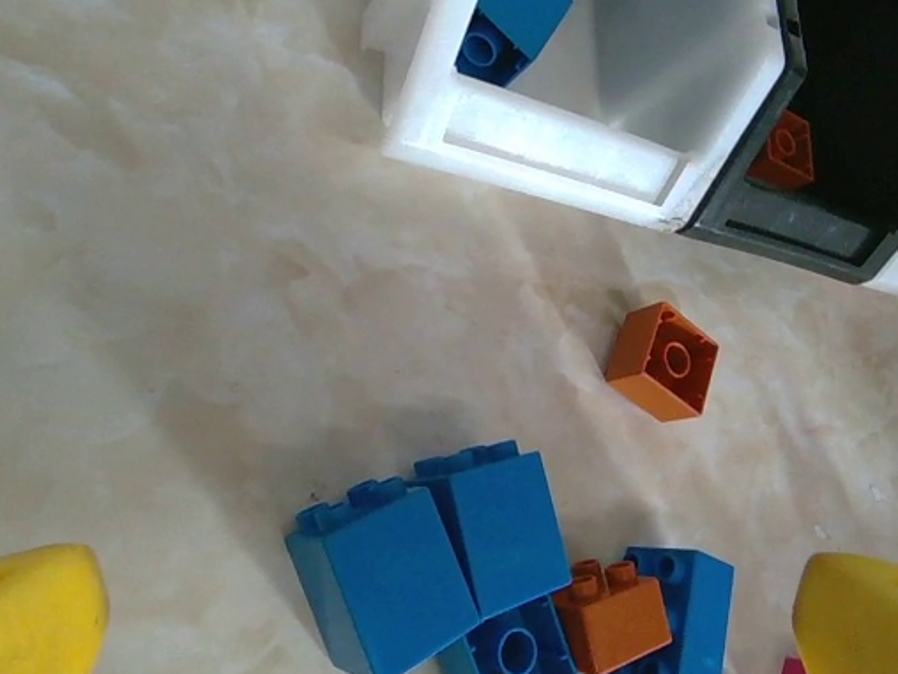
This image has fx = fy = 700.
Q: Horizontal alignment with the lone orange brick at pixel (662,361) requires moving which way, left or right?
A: right
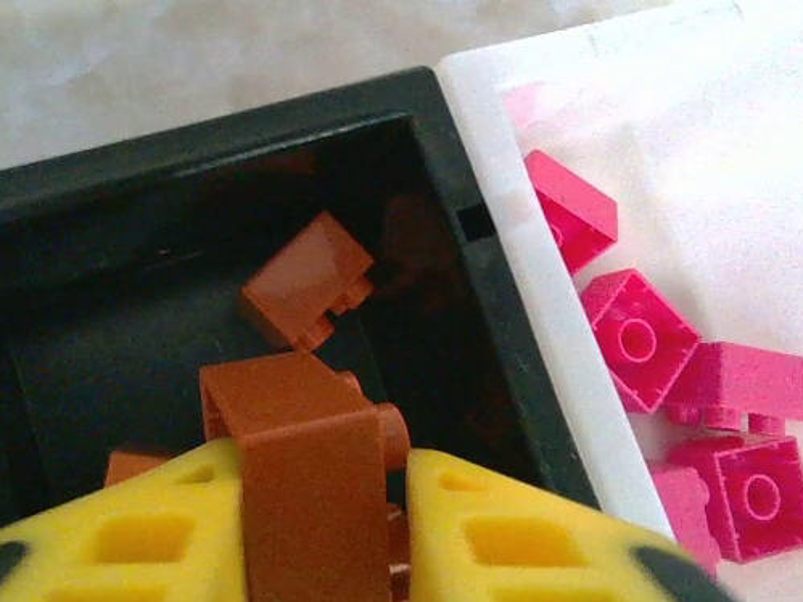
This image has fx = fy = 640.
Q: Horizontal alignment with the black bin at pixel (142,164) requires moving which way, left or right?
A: left
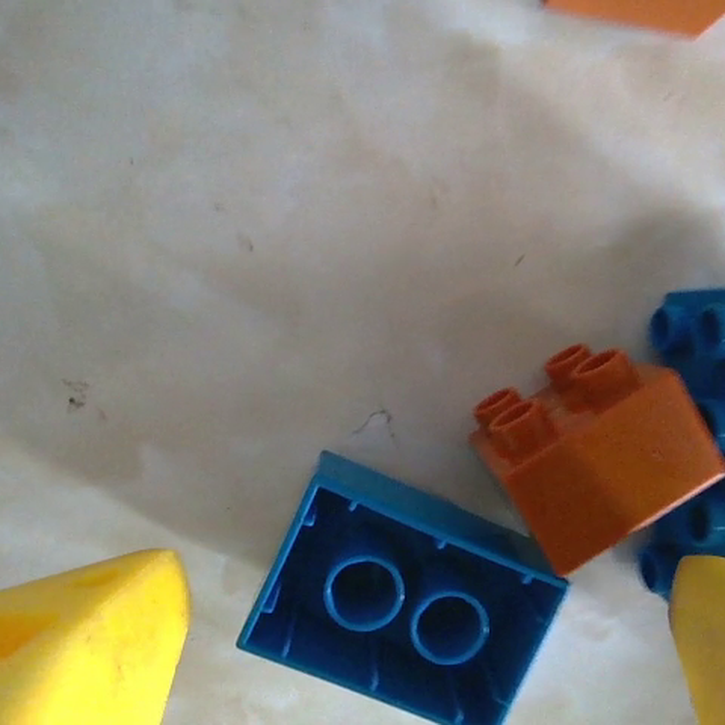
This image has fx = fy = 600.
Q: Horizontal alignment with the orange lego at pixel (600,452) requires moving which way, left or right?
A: right
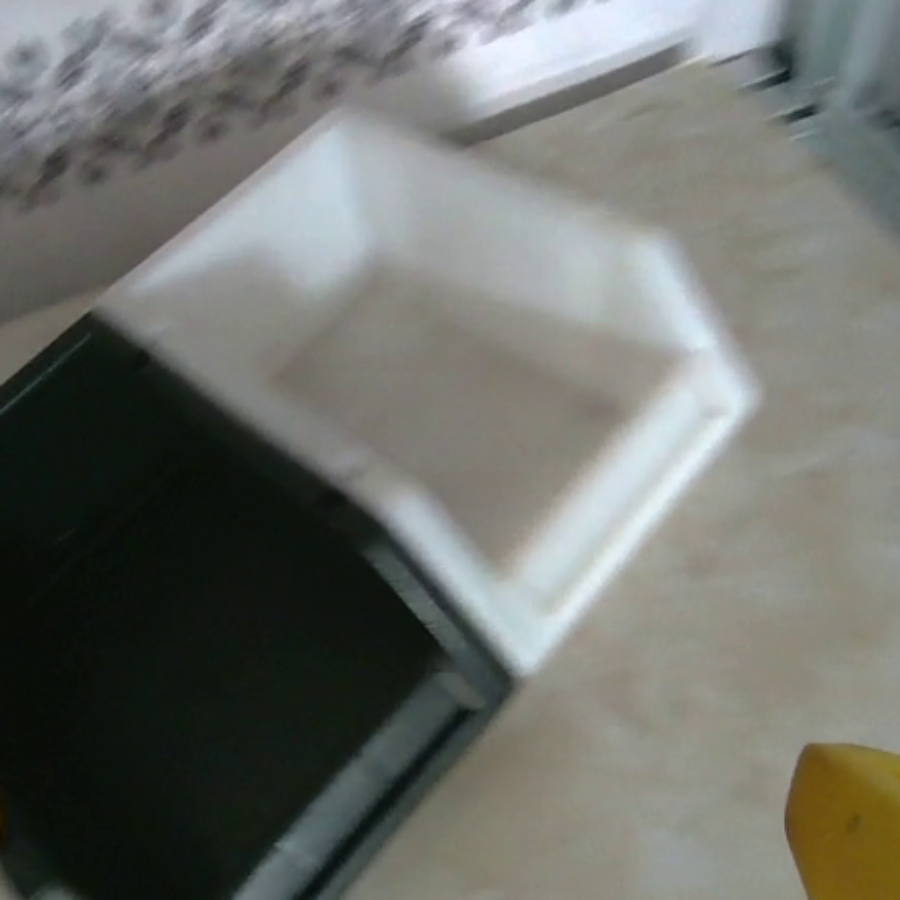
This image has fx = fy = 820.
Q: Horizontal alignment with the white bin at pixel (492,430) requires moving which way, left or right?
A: right
